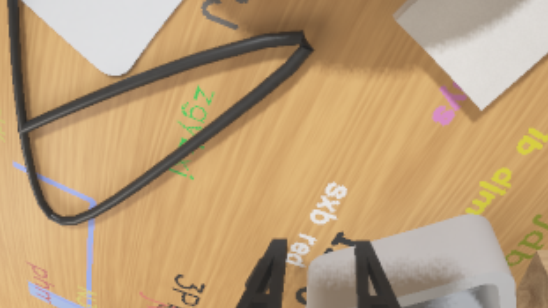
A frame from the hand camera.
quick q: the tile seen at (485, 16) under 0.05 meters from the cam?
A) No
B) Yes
A
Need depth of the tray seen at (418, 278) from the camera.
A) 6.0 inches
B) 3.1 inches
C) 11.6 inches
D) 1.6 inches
A
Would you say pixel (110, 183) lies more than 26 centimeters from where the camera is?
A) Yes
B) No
B
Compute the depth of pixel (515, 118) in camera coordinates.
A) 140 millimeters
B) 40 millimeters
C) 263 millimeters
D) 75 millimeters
A
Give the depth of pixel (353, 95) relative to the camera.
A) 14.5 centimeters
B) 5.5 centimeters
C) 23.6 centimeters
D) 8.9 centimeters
A
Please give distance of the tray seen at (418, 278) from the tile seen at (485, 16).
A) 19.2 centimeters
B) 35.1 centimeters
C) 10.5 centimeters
C
